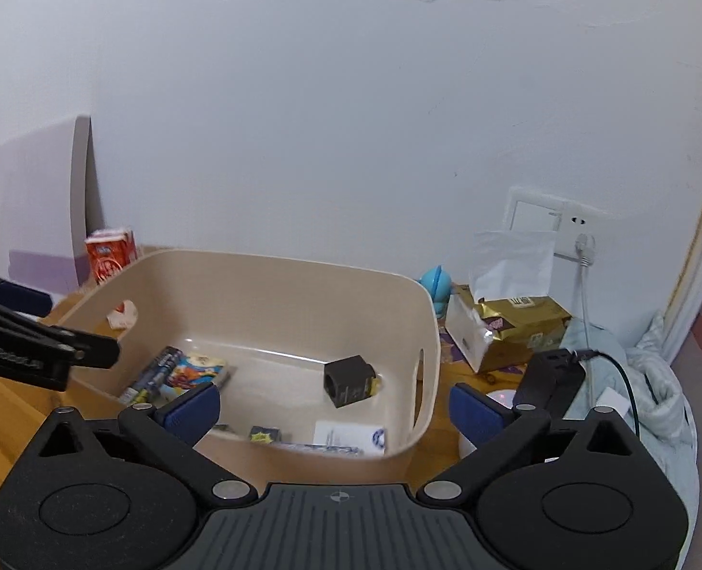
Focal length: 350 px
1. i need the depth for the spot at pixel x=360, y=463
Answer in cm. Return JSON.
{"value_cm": 15.7}
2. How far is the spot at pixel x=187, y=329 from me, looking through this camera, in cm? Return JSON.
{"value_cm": 38.2}
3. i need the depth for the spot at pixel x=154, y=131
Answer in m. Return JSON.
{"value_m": 0.520}
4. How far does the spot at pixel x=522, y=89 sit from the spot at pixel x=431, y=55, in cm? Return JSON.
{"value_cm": 13.2}
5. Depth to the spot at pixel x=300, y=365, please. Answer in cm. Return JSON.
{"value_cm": 36.7}
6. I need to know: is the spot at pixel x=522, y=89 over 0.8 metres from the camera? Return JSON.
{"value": false}
